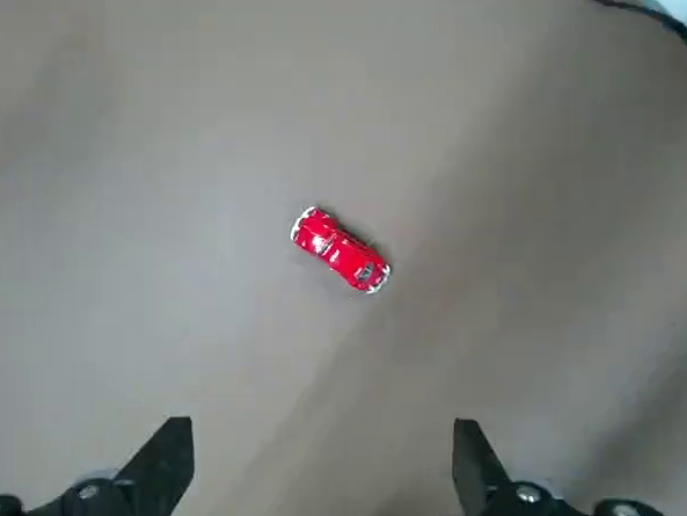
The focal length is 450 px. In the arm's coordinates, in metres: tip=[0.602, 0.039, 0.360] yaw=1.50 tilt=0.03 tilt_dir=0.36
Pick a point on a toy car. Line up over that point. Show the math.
Toy car: at (342, 249)
Spot straight below the gripper: (343, 280)
Error right in the picture ~ -0.001 m
Error up in the picture ~ 0.033 m
Picture right, in the arm's axes = (cos(yaw), sin(yaw)) = (cos(1.50), sin(1.50)) = (0.071, 0.997)
Picture up, in the arm's axes = (-sin(yaw), cos(yaw)) = (-0.997, 0.071)
Move = error right * picture right + error up * picture up = -0.001 * (0.071, 0.997) + 0.033 * (-0.997, 0.071) = (-0.033, 0.001) m
Goal = tip + move = (0.602, 0.039) + (-0.033, 0.001) = (0.569, 0.040) m
Length of the move = sqrt((-0.033)**2 + 0.001**2) = 0.033 m
Lined up to begin with (within 0.02 m)? 0.033 >= 0.02, so no
